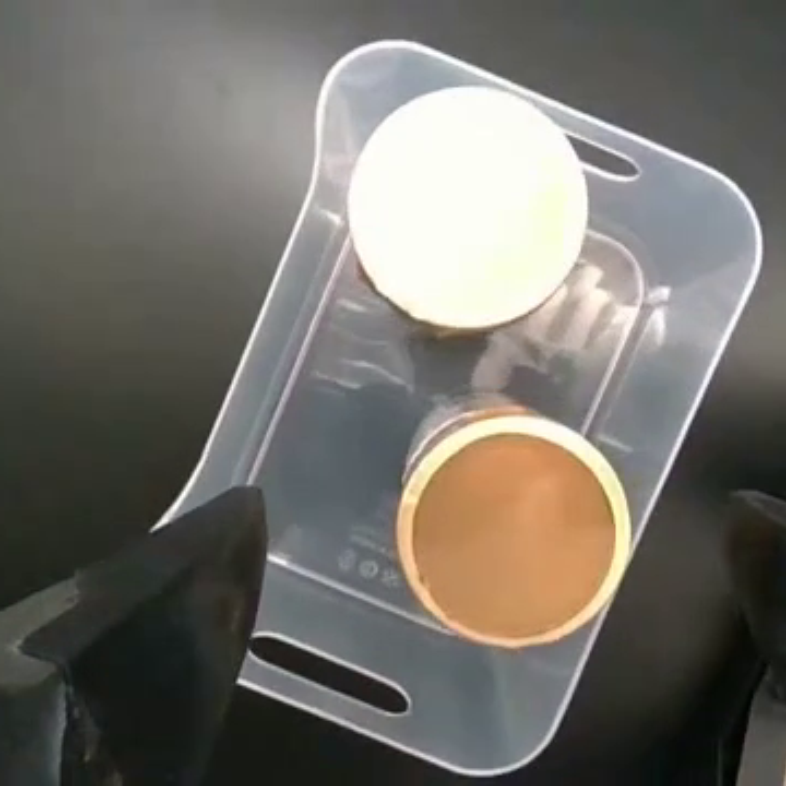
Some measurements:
point-to-point distance the tan-lidded jar seen at 514,529–the white-capped jar seen at 463,206 - 7.7 centimetres
grip width for the tan-lidded jar seen at 514,529 - 5.7 centimetres
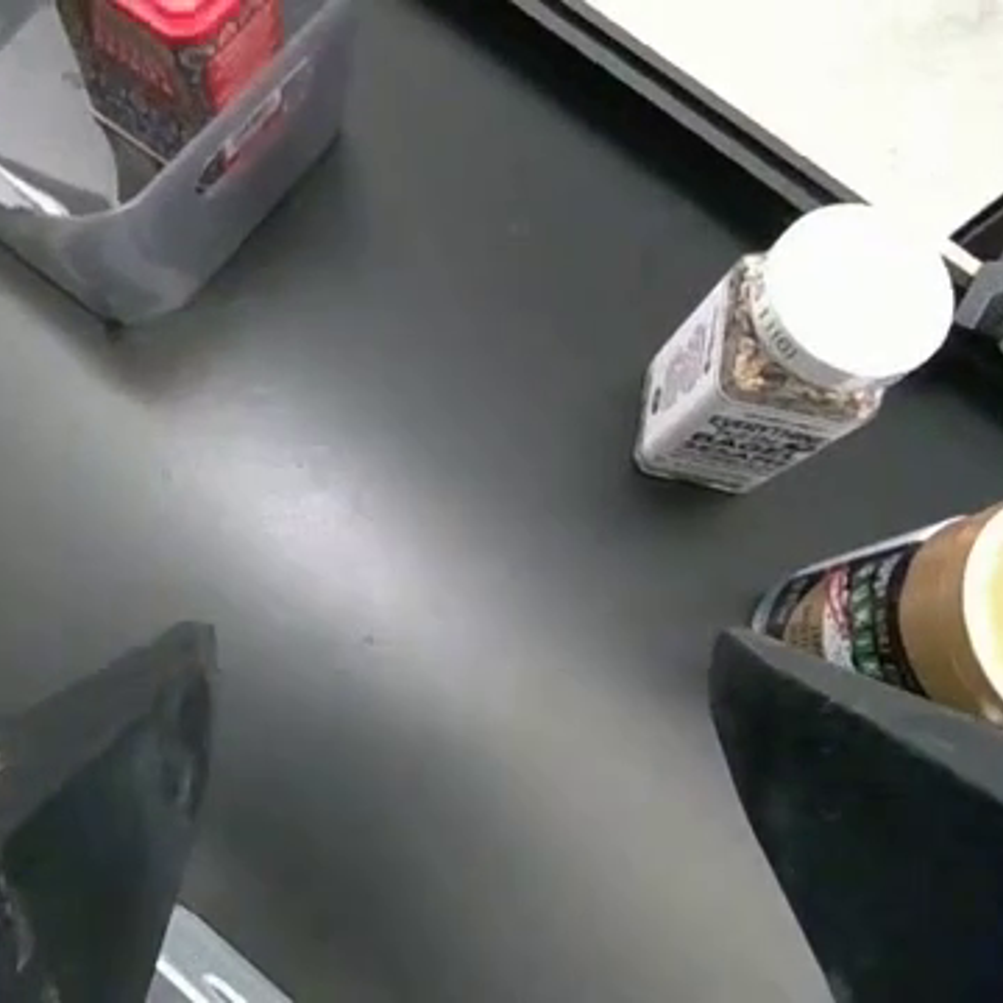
grip width for the white-capped jar - 5.4 centimetres
